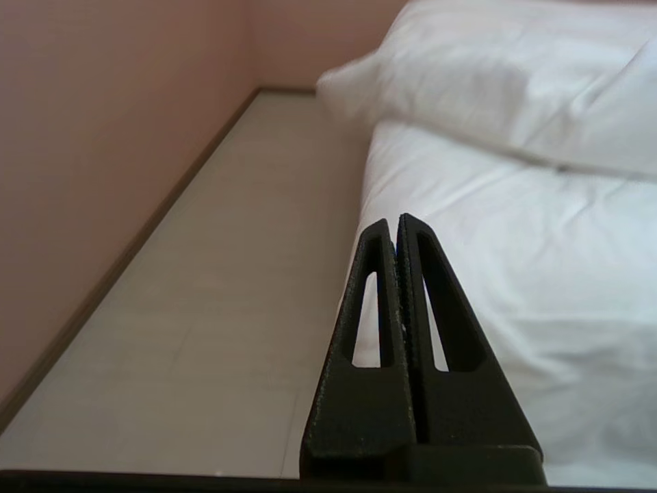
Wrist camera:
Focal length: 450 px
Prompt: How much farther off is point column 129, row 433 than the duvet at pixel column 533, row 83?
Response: ~13.8 inches

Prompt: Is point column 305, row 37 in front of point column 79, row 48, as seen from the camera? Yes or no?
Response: no

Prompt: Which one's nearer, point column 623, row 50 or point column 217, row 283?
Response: point column 623, row 50

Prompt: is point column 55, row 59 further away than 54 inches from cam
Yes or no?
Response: no

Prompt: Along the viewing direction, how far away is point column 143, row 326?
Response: ~43.4 inches

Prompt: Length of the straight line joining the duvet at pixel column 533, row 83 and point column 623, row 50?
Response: ~4.6 inches

